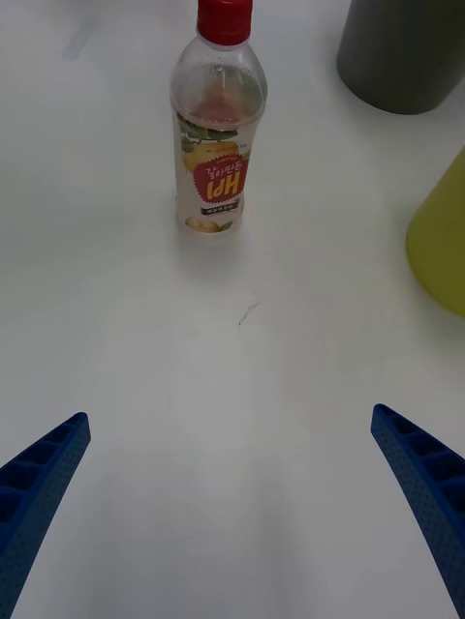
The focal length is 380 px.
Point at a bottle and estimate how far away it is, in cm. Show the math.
Pixel: (218, 95)
Edge pixels: (173, 117), (261, 117)
Apparent span = 261 - 173 = 88 px
True span ~ 6.0 cm
Depth = focal length * true span / apparent span = 380 * 6.0 / 88 = 25.9 cm
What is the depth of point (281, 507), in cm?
30.1
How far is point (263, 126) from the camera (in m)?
0.445
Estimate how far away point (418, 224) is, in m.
0.382
